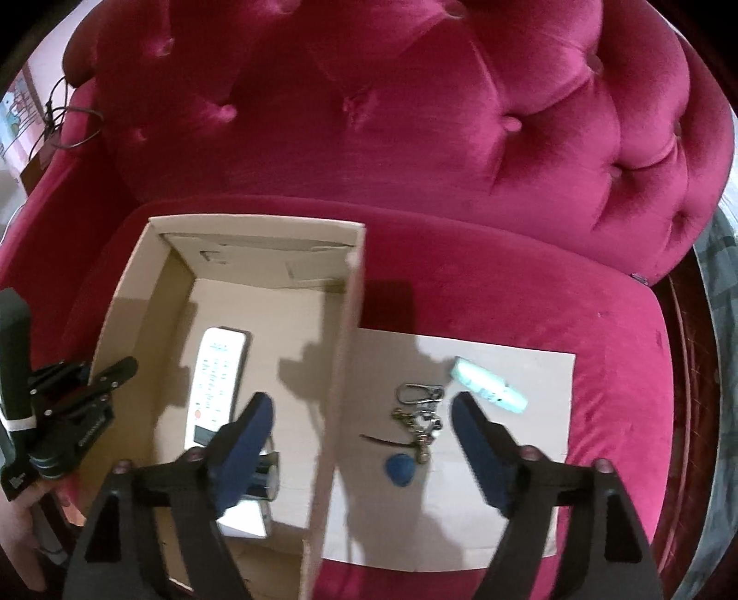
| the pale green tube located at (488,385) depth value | 246 mm |
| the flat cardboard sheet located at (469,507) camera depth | 222 mm |
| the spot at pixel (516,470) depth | 63 mm |
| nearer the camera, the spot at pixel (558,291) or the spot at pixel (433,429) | the spot at pixel (433,429) |
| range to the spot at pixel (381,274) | 316 mm |
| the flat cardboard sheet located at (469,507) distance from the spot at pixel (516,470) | 224 mm |
